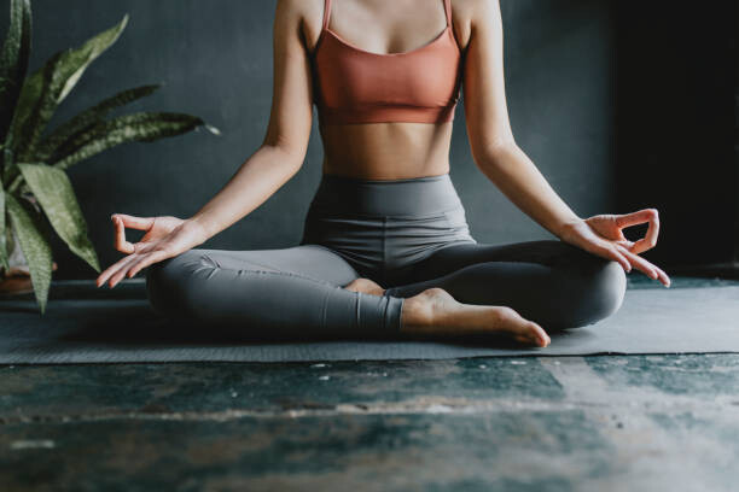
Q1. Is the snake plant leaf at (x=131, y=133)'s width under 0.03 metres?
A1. no

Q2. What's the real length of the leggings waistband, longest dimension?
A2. 0.26 metres

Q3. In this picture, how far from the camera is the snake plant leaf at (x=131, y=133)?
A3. 1.91 metres

